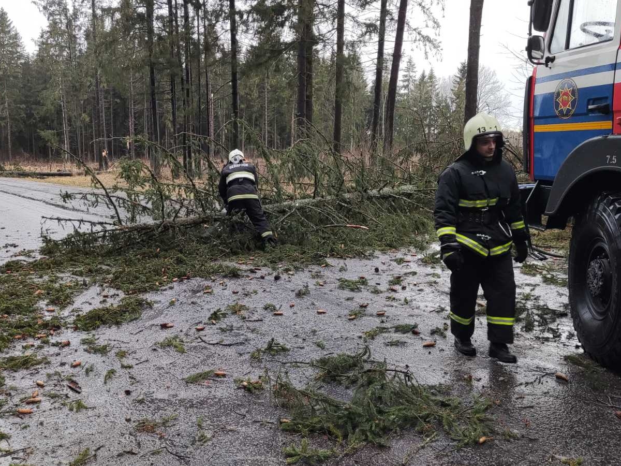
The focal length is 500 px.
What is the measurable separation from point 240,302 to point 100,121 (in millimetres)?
50648

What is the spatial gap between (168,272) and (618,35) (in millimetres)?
5347

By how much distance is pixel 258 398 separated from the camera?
334 centimetres

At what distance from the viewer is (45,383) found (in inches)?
140

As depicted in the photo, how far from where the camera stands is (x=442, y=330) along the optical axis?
465cm

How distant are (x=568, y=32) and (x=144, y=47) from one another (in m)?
23.4

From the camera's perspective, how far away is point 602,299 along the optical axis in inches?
146

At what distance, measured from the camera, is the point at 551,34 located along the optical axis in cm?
470

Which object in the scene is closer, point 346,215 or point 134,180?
point 134,180

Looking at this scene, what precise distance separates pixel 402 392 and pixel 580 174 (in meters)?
2.04

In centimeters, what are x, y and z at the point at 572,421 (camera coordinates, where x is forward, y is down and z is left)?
(303, 110, -153)

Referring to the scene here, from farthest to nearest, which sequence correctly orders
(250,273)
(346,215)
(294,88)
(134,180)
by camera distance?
(294,88) > (346,215) > (134,180) > (250,273)

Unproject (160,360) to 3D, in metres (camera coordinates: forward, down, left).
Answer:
(3.98, 1.02, 1.21)

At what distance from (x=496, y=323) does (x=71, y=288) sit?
4.71 meters

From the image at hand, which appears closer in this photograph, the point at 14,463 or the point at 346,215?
the point at 14,463

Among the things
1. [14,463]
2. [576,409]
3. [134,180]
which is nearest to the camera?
[14,463]

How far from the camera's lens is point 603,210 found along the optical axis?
3.53m

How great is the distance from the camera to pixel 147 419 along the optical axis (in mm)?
3050

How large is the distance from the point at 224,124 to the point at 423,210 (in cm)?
444

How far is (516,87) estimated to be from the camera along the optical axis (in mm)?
19930

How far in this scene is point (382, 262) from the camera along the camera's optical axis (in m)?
7.43

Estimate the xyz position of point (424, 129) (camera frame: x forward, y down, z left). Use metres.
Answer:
(12.51, -2.53, -2.78)

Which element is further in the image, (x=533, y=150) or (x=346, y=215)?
(x=346, y=215)
